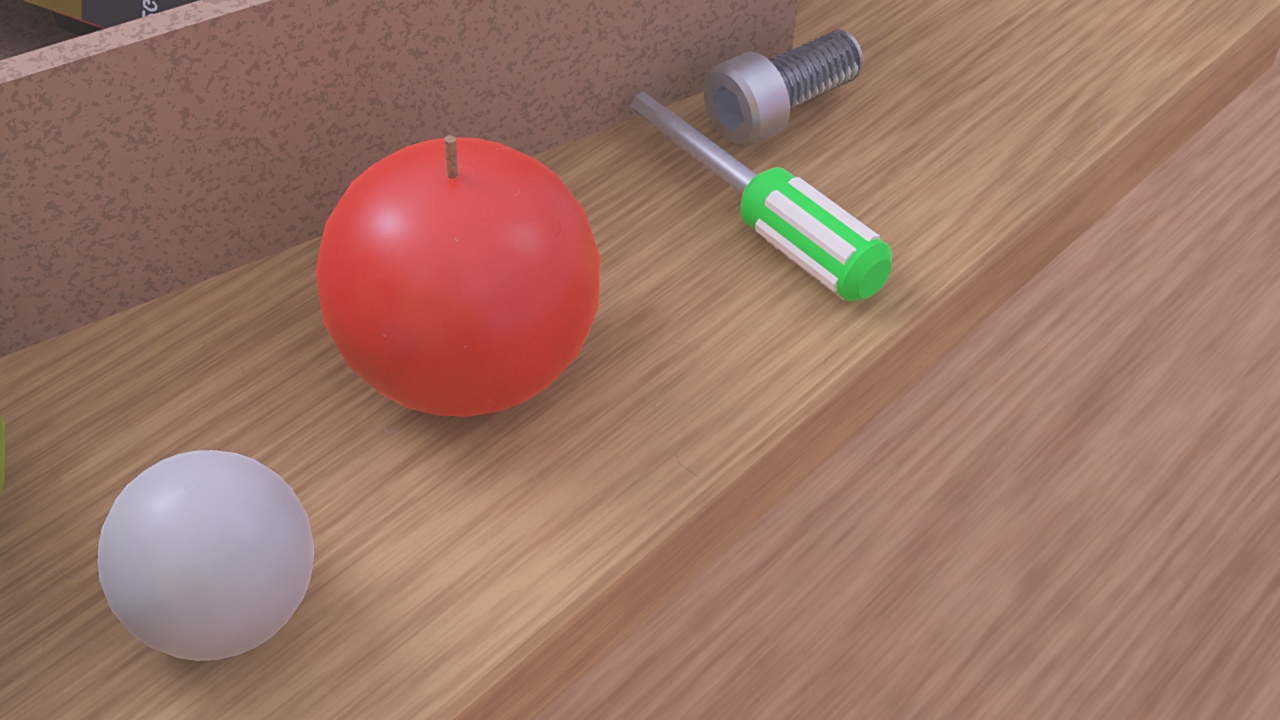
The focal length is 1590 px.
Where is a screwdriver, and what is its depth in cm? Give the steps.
Location: (788, 213)
Opposite edges: (741, 214), (775, 168)
Apparent size = √((775 − 741)² + (214 − 168)²) = 57 px
True size ≈ 1.5 cm
Depth = focal length × true size / apparent size = 1590 × 1.5 / 57 = 41.8 cm
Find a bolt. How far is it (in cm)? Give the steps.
Location: (776, 85)
Opposite edges: (709, 116), (859, 48)
Apparent size = √((859 − 709)² + (116 − 48)²) = 165 px
True size ≈ 5.0 cm
Depth = focal length × true size / apparent size = 1590 × 5.0 / 165 = 48.2 cm
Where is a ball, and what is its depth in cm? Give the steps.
Location: (205, 555)
Opposite edges: (129, 631), (281, 479)
Apparent size = √((281 − 129)² + (631 − 479)²) = 215 px
True size ≈ 4.1 cm
Depth = focal length × true size / apparent size = 1590 × 4.1 / 215 = 30.3 cm
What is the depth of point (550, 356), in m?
0.36
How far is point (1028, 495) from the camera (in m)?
1.19
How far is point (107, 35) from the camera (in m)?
0.36
